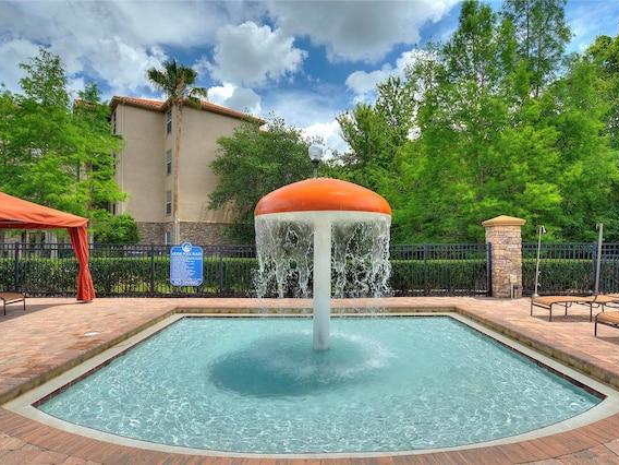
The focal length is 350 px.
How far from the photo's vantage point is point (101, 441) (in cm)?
306

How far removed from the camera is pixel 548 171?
15653 mm

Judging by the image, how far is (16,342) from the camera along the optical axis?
6306mm

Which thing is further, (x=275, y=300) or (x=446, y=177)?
(x=446, y=177)

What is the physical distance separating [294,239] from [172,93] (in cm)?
1606

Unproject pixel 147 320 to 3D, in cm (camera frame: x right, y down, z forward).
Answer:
(-366, 199, 799)

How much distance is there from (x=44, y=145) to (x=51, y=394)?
55.5ft

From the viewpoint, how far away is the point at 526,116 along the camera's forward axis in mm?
15936

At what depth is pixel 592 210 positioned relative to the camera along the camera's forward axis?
18.1 m

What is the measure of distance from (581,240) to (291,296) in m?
15.1

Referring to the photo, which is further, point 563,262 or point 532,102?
point 532,102

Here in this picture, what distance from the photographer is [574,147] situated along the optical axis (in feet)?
54.6

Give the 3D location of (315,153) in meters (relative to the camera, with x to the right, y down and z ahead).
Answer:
(0.10, -1.31, 5.86)

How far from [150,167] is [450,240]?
22.3m

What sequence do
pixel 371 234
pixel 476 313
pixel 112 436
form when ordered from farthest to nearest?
pixel 476 313, pixel 371 234, pixel 112 436

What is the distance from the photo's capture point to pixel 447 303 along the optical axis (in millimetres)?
10338

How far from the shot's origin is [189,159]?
26655mm

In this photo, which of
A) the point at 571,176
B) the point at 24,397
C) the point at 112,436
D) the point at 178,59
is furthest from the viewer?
the point at 178,59

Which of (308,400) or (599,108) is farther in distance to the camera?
(599,108)

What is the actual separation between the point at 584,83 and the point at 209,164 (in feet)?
76.4

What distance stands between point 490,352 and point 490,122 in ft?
44.0

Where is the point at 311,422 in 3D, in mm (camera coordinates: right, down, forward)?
(18, 1984, 3678)

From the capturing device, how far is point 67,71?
1754 centimetres
